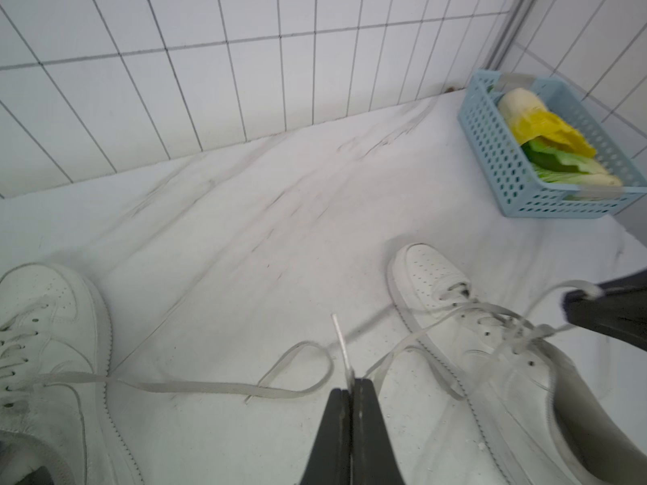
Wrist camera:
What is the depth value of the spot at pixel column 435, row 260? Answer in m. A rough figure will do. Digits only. 0.32
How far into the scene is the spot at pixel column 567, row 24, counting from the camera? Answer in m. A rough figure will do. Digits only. 0.48
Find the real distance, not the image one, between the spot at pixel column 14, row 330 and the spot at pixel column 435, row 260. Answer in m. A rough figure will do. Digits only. 0.44
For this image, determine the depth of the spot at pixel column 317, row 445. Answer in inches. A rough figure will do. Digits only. 3
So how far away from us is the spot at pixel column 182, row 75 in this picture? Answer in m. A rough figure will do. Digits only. 0.37
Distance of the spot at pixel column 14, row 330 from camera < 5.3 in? No.
